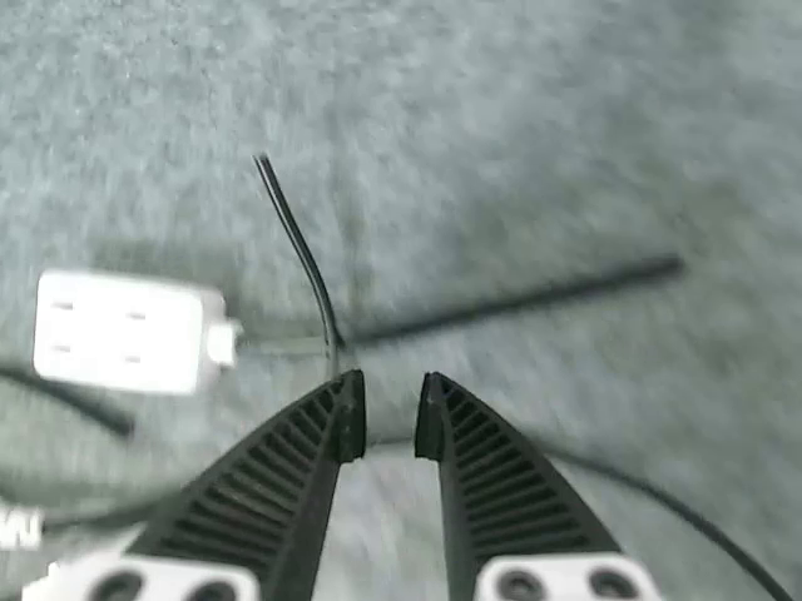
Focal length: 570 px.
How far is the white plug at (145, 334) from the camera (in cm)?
17.5
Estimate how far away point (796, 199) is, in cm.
16.5
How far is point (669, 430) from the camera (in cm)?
16.7
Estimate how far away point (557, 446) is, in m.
0.172
